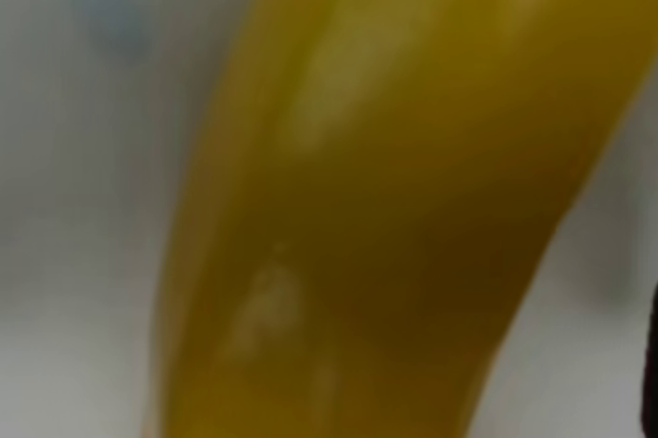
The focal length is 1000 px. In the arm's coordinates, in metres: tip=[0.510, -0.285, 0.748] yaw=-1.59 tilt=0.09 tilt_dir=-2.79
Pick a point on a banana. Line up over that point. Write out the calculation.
Banana: at (436, 92)
Where the gripper would land: (271, 339)
Gap right in the picture: about 0.015 m
Gap up in the picture: about 0.034 m
Picture right, in the arm's axes = (cos(yaw), sin(yaw)) = (cos(-1.59), sin(-1.59)) = (-0.019, -1.000)
Picture up, in the arm's axes = (-sin(yaw), cos(yaw)) = (1.000, -0.019)
Move = gap right * picture right + gap up * picture up = 0.015 * (-0.019, -1.000) + 0.034 * (1.000, -0.019) = (0.034, -0.016) m
Target = tip + move = (0.510, -0.285) + (0.034, -0.016) = (0.544, -0.301) m
Length of the move = sqrt(0.034^2 + (-0.016)^2) = 0.038 m
Lined up before moving (within 0.02 m)? 0.038 >= 0.02, so no
